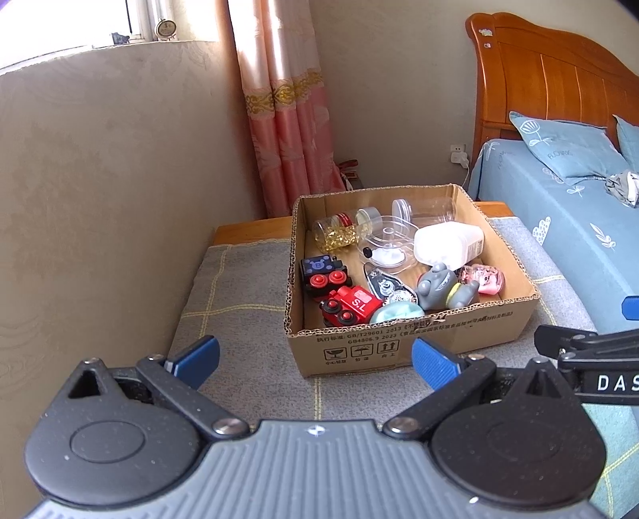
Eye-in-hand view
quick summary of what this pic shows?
A robot gripper faces a cardboard box of toys and clear containers on a grey cloth, with a pink curtain and a blue-covered bed behind it.
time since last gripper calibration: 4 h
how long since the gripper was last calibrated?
It was last calibrated 4 hours ago.
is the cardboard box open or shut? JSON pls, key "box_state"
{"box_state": "open"}
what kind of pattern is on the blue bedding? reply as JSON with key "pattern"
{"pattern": "white leaf-like motifs"}
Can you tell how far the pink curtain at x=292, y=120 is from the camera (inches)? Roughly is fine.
The pink curtain at x=292, y=120 sits about 26in away.
